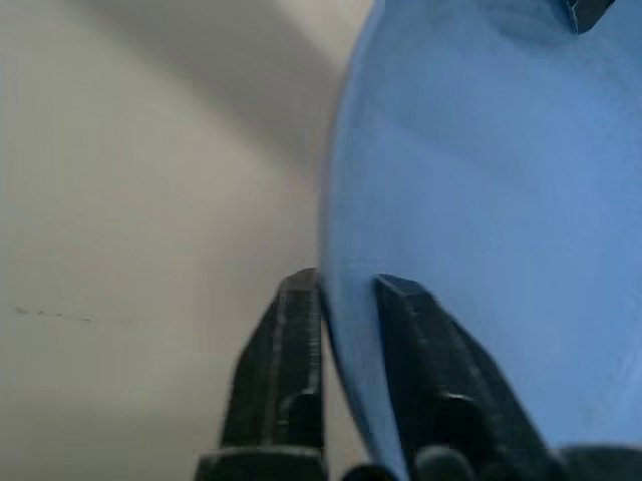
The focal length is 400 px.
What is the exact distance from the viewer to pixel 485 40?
0.121 m

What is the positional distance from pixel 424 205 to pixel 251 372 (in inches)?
2.78

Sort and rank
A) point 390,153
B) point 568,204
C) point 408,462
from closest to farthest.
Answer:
point 408,462 → point 390,153 → point 568,204

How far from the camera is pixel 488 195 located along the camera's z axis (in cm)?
12.5

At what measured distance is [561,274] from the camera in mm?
140

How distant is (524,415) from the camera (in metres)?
0.061

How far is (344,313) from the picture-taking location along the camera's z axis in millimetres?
85

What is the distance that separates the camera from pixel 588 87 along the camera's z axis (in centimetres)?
14.3

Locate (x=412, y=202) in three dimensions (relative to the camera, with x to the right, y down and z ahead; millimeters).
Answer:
(27, -10, 110)

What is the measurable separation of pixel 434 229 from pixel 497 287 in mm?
32

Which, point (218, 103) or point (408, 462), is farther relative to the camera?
point (218, 103)

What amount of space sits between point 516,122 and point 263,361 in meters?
0.118

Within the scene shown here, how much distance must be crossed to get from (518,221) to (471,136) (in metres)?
0.033

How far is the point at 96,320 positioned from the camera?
12.5cm

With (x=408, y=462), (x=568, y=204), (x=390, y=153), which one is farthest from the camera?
(x=568, y=204)

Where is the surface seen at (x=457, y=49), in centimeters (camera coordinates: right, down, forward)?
(4.2, -5.7, 11.7)

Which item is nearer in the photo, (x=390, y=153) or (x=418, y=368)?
(x=418, y=368)

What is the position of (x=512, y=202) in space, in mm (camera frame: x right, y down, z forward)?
(65, -12, 131)

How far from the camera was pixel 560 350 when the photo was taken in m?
0.139

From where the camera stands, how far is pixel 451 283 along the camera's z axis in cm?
11.5

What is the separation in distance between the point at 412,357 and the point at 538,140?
0.354 ft

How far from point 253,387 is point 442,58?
10.4 cm

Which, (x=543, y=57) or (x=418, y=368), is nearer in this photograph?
(x=418, y=368)
